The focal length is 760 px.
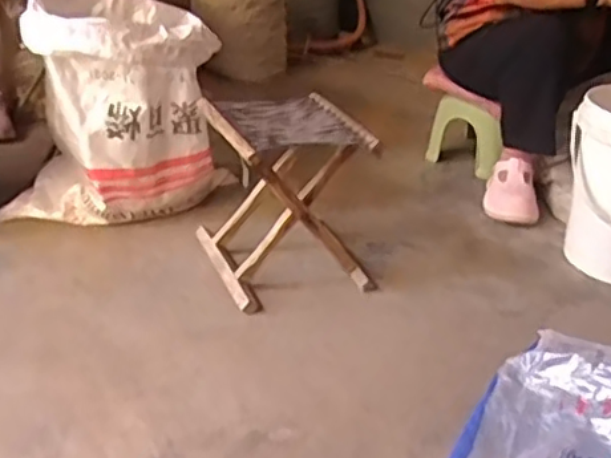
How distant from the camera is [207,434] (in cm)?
110.9

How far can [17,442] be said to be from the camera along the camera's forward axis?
108.9cm

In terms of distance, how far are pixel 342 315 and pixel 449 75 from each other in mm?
799

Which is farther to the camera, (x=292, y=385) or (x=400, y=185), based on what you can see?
(x=400, y=185)

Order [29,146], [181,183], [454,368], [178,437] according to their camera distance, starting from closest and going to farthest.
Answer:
[178,437] → [454,368] → [181,183] → [29,146]

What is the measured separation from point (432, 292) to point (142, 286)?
53.9cm

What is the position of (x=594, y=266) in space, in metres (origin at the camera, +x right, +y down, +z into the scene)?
(0.597, 0.078, 1.512)

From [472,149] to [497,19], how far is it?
0.392 meters

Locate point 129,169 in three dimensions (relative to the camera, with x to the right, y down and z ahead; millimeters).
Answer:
(-349, -122, 1571)

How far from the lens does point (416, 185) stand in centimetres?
186.9

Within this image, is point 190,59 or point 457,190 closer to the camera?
point 190,59

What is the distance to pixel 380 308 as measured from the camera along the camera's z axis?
1.404 m

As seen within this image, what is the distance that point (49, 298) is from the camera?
1373 mm

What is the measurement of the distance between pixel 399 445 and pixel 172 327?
451mm

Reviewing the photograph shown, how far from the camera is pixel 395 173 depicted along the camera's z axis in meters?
1.882

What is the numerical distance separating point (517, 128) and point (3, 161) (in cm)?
131.6

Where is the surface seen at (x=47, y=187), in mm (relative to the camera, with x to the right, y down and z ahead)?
(-531, -88, 1650)

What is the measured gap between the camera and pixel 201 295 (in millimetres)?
1391

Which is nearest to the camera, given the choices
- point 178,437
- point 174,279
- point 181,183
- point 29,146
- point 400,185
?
point 178,437

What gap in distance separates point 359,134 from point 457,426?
1.705ft

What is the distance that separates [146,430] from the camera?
1.115m

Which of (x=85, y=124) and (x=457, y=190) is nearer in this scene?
(x=85, y=124)

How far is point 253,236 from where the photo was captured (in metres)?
1.539
